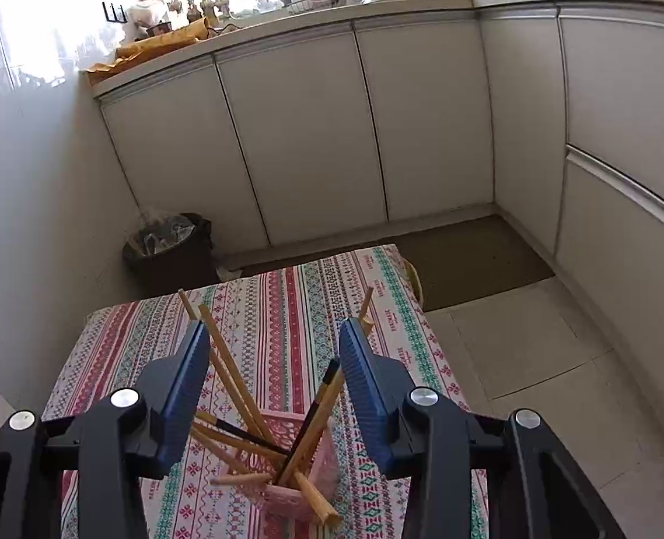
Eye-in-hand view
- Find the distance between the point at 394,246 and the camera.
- 68.7 cm
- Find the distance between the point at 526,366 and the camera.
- 73.6 cm
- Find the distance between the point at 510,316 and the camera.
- 86.9 cm
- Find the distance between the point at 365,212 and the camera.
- 118.0 cm
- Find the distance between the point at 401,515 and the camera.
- 28.2 cm
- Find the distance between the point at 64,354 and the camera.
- 61.0 cm
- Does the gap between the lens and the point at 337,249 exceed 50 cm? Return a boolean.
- True
